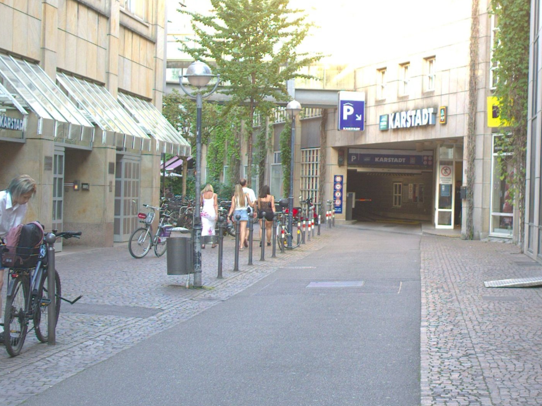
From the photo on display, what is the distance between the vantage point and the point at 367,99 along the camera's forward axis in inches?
2001

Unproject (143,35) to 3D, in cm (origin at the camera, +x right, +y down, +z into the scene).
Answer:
(-328, -428, 3390)

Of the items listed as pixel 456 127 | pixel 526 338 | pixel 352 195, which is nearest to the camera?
pixel 526 338

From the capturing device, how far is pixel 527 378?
1061 centimetres

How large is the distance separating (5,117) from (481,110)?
2040 centimetres

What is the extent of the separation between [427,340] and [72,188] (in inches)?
665

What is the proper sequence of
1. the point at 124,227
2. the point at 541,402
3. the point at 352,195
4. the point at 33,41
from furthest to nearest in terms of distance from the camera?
the point at 352,195 > the point at 124,227 > the point at 33,41 > the point at 541,402

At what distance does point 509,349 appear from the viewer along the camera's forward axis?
12551 millimetres

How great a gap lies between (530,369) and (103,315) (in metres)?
6.13

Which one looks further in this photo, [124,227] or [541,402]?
[124,227]

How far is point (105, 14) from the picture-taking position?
30.1m

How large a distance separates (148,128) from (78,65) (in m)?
2.89

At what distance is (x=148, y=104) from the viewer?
111 ft

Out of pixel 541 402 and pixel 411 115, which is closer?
pixel 541 402

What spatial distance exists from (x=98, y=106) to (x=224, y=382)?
1730 cm

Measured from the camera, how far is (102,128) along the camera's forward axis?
84.5 ft

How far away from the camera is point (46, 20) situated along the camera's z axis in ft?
84.3

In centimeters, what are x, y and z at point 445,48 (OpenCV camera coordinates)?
(590, -519, 4455)

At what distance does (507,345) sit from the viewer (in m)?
12.9

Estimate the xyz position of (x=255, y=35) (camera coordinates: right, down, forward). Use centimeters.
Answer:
(-46, -496, 3925)

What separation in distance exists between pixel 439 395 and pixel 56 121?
14064 millimetres

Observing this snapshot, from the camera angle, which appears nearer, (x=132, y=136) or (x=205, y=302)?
(x=205, y=302)

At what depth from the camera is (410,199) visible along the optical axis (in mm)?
61914
